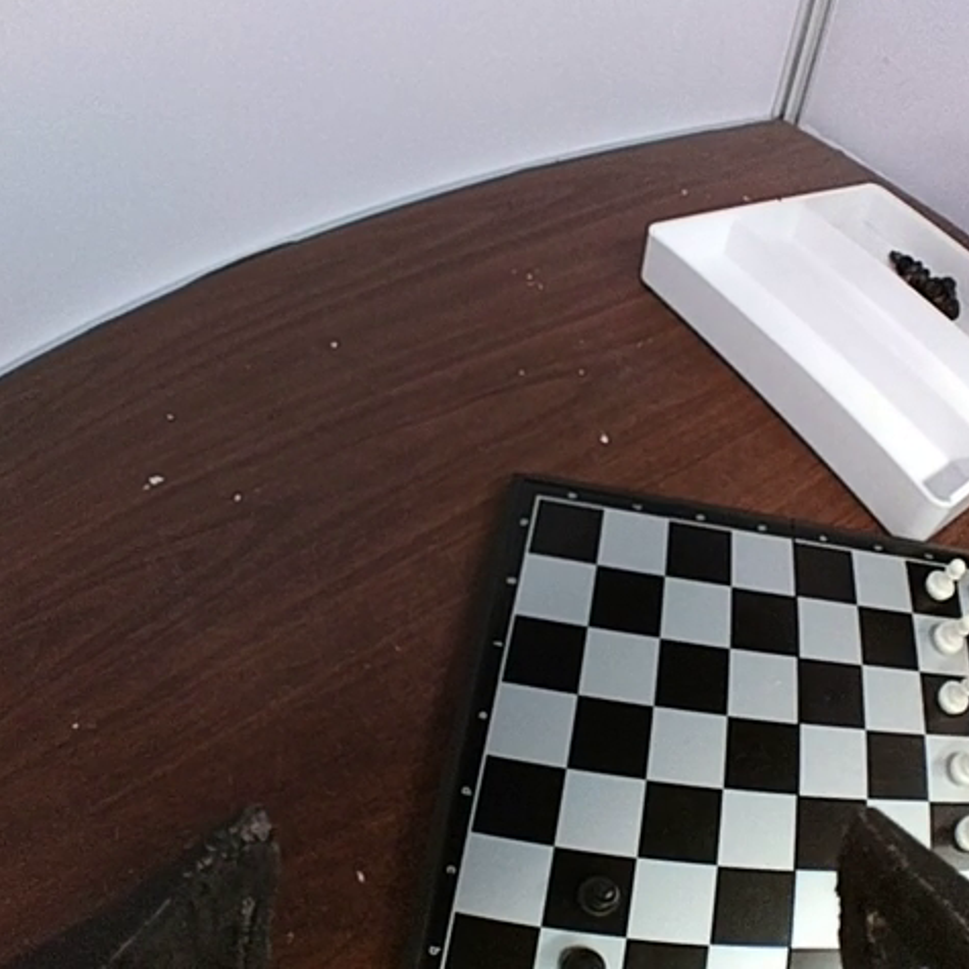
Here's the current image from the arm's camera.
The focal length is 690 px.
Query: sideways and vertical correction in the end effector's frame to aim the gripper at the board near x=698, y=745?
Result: 5.7 cm to the right, 11.2 cm down
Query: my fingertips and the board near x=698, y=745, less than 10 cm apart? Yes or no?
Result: no
